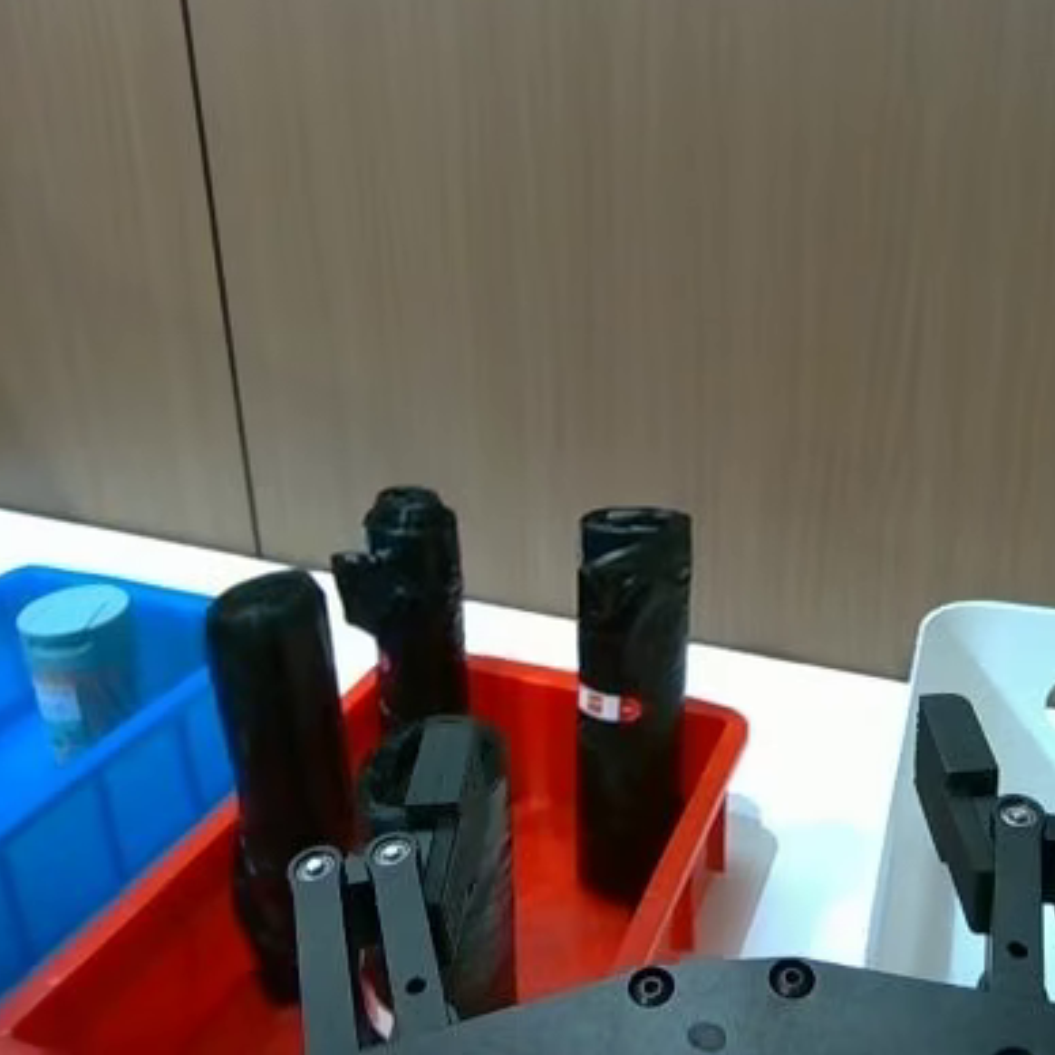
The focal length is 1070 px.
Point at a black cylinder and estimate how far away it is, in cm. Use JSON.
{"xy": [634, 569], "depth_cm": 41.2}
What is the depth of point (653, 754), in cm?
43.2
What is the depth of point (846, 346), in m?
0.56
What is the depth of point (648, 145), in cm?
56.4
